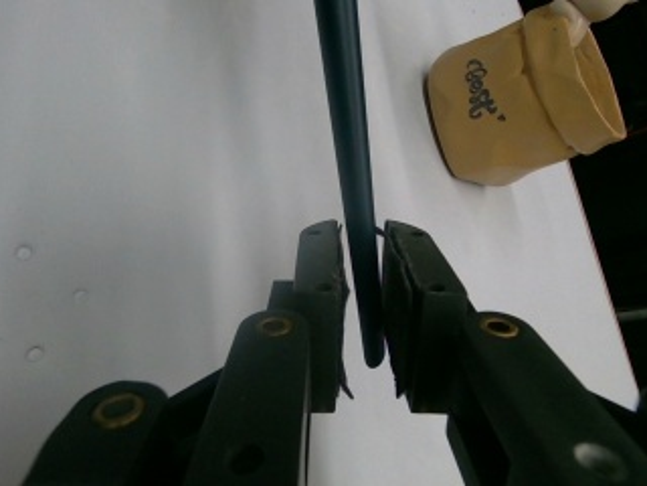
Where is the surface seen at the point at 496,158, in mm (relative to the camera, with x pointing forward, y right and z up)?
(231, 91, 44)

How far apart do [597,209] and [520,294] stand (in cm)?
157.3

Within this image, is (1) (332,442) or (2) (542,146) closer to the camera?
(1) (332,442)

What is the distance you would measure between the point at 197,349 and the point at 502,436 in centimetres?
8.5

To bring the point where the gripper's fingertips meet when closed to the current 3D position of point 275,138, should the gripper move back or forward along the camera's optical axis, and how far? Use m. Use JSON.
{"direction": "forward", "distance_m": 0.048}

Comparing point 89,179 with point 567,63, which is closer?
point 89,179

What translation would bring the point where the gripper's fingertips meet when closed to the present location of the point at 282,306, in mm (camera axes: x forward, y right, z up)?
(-35, -16, -3)

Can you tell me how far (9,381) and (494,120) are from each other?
0.720 feet

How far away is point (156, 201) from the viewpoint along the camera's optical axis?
12.2 cm

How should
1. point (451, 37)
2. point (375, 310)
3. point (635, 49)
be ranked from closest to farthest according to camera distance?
point (375, 310)
point (451, 37)
point (635, 49)

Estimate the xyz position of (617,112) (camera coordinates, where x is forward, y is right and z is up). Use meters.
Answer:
(0.232, 0.156, 0.069)

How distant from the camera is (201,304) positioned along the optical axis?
4.82 inches

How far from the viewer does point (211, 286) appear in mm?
126

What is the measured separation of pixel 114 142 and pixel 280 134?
0.062m

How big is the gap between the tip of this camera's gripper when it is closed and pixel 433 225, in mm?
119

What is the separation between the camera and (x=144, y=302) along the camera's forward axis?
11.2cm

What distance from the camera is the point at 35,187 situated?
0.102m

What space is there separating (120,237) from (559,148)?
207mm

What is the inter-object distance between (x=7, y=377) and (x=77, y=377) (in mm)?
13

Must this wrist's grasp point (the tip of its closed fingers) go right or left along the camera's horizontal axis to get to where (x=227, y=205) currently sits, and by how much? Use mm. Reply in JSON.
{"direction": "left", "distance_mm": 39}

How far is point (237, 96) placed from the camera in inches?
6.05

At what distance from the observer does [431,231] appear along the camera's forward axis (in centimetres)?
21.8

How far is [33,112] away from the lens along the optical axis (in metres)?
0.106

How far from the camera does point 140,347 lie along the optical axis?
108mm

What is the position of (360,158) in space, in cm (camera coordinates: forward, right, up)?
(7.9, 0.7, 1.5)

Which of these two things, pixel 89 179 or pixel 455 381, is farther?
pixel 89 179

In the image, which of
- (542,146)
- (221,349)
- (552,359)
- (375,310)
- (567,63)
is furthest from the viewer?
(542,146)
